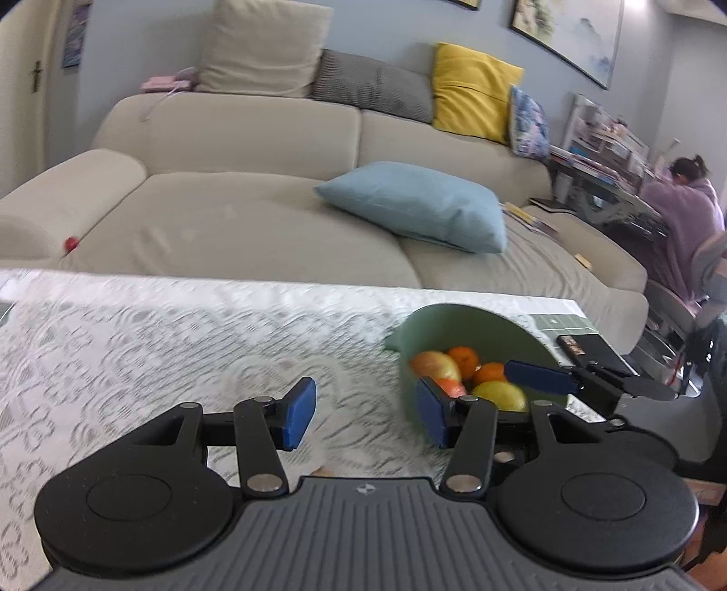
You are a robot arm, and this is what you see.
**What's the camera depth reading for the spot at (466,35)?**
Depth: 111.7 cm.

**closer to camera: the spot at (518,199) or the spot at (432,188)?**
That's the spot at (432,188).

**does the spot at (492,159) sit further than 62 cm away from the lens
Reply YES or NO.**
YES

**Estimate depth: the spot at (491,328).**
Roughly 41.5 cm from the viewpoint.

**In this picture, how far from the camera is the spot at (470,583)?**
Estimated at 3.5 cm.

